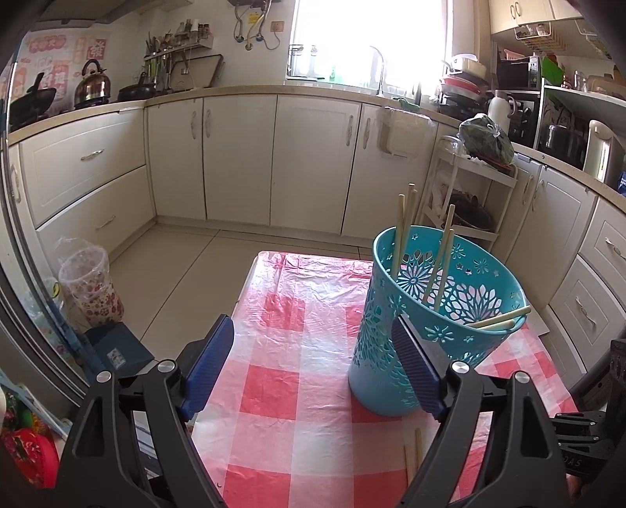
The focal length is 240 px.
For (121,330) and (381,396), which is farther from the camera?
(121,330)

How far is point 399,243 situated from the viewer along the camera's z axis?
0.191 meters

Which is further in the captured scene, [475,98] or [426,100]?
[426,100]

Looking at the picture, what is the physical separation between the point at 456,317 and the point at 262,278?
10.42 inches

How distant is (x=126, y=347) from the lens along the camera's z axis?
59.6cm

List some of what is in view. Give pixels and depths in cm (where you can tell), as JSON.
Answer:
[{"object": "red-and-white checked tablecloth", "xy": [297, 391], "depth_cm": 21.8}, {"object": "lined bin", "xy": [90, 289]}, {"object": "blue perforated basket", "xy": [438, 313]}]

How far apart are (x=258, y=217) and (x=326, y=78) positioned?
104.5 cm

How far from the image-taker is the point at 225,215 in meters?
1.242

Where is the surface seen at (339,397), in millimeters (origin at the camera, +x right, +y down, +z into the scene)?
(30, 148, 215)

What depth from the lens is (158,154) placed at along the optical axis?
104.5cm

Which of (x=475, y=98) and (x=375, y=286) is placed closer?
(x=375, y=286)

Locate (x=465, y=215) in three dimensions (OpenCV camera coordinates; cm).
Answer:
(70.6, -17.4, 93.1)

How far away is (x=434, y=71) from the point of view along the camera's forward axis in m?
1.147

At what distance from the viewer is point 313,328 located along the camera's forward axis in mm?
290

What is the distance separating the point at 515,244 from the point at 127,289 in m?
1.723

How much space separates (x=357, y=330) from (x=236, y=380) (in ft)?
0.532

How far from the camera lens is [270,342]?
264 mm

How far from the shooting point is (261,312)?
29.8 cm
